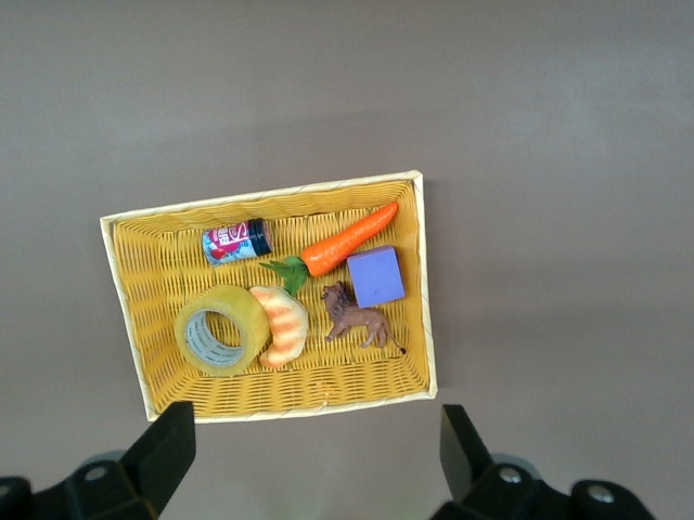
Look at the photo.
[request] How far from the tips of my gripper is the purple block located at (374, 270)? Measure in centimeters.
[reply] 35.7
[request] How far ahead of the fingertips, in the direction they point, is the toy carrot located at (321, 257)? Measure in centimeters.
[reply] 37.3
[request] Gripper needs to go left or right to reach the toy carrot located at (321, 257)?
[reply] left
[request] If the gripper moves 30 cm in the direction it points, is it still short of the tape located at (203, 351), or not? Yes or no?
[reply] yes
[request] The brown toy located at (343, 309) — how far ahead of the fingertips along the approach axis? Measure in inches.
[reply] 15.2
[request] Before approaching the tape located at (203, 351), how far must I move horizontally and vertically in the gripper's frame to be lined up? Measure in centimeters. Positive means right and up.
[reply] -18.0, -10.5
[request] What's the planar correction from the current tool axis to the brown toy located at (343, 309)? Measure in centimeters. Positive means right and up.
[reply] 0.6, -4.8
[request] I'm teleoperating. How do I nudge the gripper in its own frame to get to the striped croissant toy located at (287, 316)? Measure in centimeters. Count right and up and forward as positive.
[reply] -6.6, -5.7, 38.2
